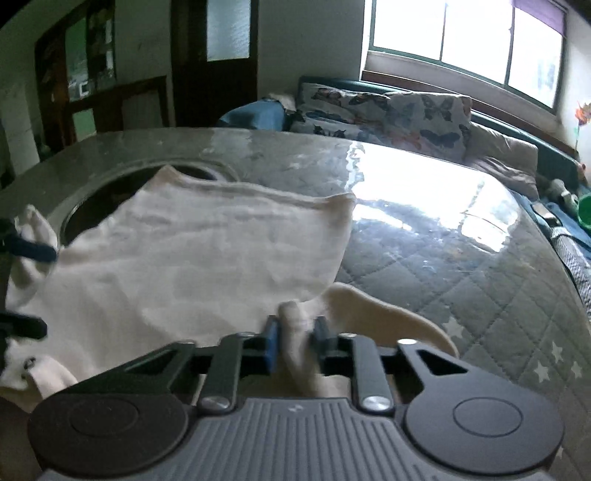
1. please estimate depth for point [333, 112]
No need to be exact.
1.5 m.
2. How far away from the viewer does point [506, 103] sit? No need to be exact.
1.6 m.
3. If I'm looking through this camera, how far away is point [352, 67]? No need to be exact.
1.5 m.
